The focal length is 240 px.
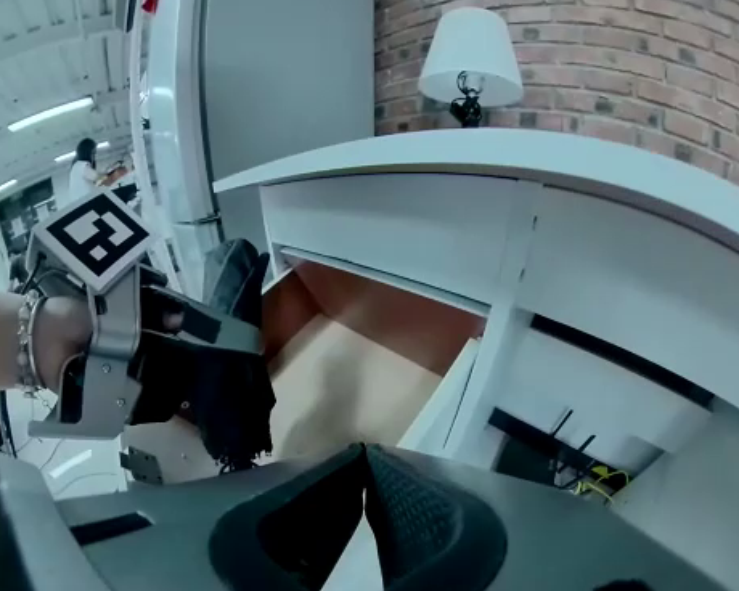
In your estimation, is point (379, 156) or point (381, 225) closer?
point (379, 156)

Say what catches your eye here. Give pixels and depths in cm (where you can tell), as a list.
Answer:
- held umbrella (235, 379): 16.9 cm
- drawer (334, 366): 32.1 cm
- lamp (473, 61)

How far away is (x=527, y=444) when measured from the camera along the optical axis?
0.61m

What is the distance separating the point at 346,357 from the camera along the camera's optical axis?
328 millimetres

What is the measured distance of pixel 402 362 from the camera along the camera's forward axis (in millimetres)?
299

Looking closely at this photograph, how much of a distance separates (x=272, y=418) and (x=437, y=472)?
0.28 metres

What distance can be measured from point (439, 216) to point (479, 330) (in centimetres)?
9.0

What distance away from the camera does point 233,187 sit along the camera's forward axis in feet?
0.73

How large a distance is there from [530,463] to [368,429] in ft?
2.27

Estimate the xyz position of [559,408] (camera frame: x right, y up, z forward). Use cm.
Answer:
(51.7, -28.8, 50.8)

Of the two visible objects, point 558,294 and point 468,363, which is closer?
point 558,294

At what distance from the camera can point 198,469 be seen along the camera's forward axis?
186 mm

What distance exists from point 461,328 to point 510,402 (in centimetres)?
62.2

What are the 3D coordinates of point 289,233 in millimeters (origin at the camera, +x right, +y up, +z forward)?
(-97, 77, 290)

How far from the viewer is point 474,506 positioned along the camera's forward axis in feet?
0.17

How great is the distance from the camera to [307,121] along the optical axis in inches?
20.40

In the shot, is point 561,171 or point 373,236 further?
point 373,236

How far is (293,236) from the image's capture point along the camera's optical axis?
0.948 feet
